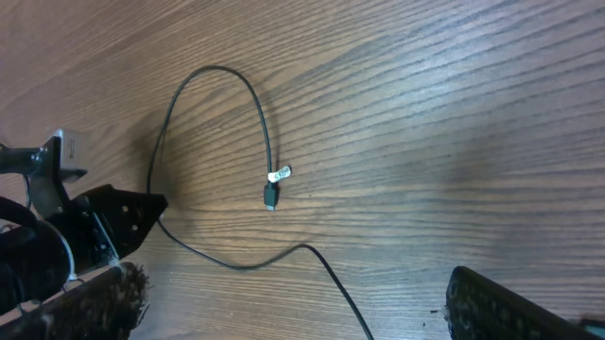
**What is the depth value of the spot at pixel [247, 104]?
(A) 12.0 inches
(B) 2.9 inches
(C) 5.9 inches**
A

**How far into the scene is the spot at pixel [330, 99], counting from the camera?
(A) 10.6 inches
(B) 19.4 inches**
A

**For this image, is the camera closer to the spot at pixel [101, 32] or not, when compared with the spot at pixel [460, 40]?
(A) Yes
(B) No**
B

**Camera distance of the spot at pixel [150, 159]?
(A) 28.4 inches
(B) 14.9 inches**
B

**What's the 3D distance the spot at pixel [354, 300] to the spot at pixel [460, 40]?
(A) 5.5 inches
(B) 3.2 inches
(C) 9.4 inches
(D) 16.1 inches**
C

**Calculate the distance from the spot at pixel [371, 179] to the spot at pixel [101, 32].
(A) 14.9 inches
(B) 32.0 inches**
A

